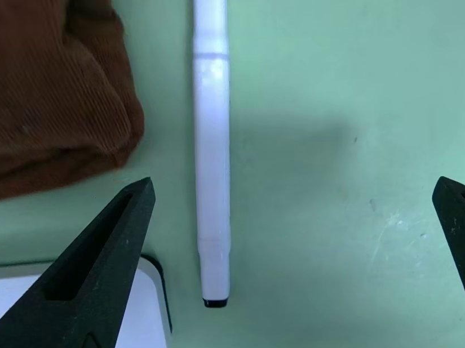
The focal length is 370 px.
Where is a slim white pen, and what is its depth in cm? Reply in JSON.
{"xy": [206, 130], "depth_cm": 15.8}
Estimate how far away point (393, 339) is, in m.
0.194
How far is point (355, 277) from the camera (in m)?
0.186
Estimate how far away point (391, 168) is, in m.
0.173
